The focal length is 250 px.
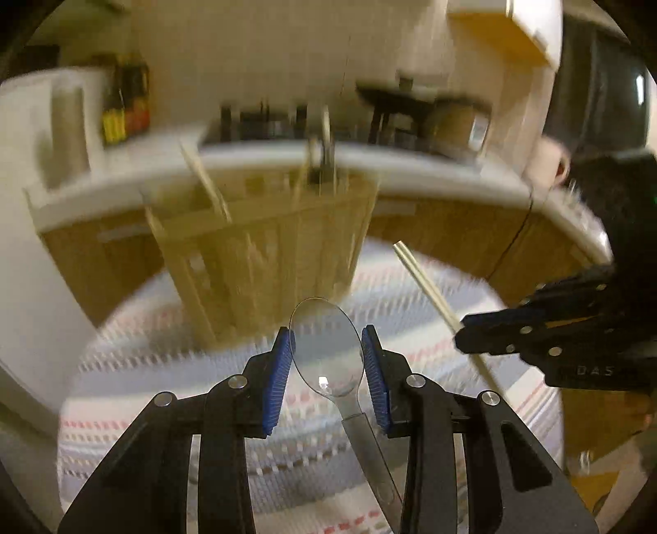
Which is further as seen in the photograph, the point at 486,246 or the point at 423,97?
the point at 486,246

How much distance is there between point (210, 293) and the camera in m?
0.174

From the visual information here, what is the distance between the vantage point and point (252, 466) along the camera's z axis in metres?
0.147

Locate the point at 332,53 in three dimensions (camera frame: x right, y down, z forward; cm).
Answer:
(1.8, -78.9, 66.7)

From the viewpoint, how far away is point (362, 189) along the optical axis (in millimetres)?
191

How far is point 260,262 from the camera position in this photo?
183 mm

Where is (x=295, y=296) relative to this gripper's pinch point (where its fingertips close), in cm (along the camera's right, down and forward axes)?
(-3.0, -1.0, 10.5)

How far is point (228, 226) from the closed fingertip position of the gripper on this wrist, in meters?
0.089

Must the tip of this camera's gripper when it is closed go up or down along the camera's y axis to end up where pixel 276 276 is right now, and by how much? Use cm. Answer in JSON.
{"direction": "up", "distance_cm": 3.0}

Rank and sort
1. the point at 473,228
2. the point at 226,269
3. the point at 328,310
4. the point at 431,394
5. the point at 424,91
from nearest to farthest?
the point at 431,394 < the point at 328,310 < the point at 226,269 < the point at 424,91 < the point at 473,228

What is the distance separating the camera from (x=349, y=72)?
0.737m

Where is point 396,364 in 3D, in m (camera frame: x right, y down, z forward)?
(0.026, 0.035, 0.089)

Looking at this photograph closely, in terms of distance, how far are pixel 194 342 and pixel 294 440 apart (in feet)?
0.441

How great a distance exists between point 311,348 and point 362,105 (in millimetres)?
1013

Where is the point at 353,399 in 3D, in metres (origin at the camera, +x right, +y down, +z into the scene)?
(0.014, 0.066, 0.118)

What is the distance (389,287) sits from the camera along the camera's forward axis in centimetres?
31.5

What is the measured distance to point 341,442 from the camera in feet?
0.571

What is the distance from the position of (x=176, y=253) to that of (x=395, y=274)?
0.272 meters

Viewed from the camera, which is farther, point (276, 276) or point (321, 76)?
point (321, 76)

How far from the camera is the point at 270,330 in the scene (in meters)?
0.243

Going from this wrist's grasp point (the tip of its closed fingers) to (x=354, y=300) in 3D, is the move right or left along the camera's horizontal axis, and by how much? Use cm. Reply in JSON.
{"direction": "right", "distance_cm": 3.1}

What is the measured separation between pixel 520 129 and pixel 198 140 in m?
1.493

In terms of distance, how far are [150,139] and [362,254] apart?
1.770 feet

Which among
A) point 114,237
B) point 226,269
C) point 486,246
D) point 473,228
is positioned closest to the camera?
point 226,269

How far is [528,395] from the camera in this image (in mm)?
210

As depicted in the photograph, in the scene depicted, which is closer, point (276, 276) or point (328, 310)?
point (328, 310)

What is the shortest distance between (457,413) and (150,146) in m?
0.559
